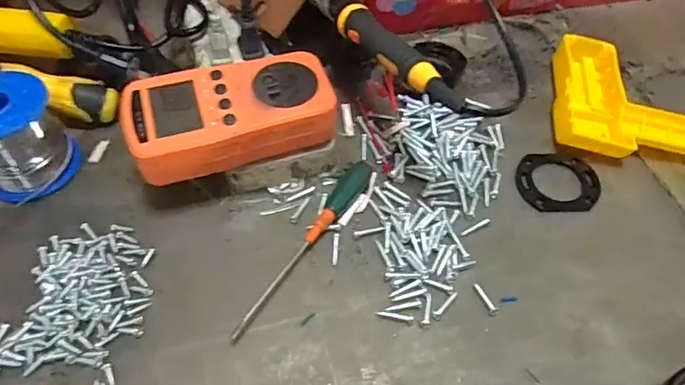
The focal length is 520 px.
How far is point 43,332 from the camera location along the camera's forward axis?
29.4 cm

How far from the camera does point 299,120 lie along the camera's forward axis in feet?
1.06

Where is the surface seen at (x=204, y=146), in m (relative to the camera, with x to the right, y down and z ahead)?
(-0.082, -0.027, 0.307)

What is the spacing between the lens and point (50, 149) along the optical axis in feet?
1.15

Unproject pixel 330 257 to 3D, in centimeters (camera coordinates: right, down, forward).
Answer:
(-0.8, 4.2, 33.4)

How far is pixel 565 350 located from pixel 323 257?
15.7 centimetres

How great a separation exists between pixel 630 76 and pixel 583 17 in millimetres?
82

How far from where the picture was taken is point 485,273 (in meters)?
0.33

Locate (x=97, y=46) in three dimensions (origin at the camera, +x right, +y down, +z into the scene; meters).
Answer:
(-0.187, -0.111, 0.394)

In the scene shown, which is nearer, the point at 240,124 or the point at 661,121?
the point at 240,124

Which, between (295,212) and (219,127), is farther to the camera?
(295,212)

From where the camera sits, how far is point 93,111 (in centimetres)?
37.9

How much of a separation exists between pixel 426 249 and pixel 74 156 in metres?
0.25

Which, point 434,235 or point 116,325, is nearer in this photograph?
point 116,325

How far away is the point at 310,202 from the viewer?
1.174ft

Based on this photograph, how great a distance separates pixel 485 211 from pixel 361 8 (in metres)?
0.17

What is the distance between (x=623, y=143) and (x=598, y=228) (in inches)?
2.76

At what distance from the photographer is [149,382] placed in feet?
0.93

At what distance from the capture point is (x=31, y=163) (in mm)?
348

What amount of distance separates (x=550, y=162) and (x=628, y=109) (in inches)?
2.94

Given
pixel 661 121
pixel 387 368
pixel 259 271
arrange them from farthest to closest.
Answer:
pixel 661 121 → pixel 259 271 → pixel 387 368

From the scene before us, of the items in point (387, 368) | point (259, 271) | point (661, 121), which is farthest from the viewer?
point (661, 121)

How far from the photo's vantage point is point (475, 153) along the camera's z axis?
0.38 metres
